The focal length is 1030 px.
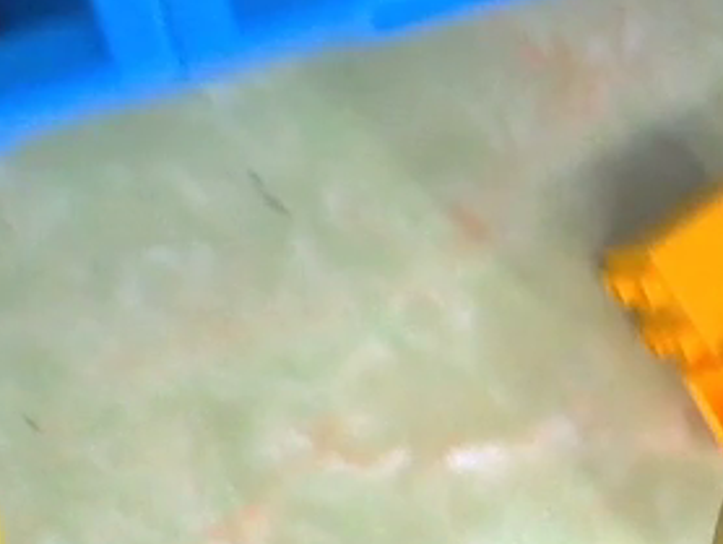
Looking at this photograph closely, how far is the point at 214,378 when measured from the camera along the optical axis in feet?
0.840

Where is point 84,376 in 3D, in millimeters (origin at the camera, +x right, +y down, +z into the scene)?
(-68, 25, 252)

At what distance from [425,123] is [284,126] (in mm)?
37

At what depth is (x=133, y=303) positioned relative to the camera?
254 mm

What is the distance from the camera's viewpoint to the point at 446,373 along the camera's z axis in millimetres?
263

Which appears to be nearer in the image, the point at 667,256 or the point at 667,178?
the point at 667,256

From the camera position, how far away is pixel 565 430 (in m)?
0.267

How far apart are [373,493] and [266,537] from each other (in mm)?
28

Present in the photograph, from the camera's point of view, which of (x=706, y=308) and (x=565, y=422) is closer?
(x=706, y=308)

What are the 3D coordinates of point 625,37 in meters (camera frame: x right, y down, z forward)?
(0.071, -0.063, 0.272)

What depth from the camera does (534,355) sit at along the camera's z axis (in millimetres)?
266

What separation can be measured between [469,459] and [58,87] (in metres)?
0.137

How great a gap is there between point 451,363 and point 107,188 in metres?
0.097

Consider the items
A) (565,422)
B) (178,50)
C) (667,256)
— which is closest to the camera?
(178,50)

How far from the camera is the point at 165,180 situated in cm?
25.6

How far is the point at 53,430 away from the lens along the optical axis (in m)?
0.251

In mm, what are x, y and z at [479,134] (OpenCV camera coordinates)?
(31, -36, 266)

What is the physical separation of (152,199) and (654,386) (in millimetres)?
137

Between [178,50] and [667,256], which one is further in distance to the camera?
[667,256]

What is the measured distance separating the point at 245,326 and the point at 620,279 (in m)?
0.094

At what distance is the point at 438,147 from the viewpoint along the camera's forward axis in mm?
264

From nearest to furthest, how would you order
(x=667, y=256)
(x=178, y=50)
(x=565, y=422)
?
(x=178, y=50)
(x=667, y=256)
(x=565, y=422)

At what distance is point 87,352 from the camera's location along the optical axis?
25.2 cm
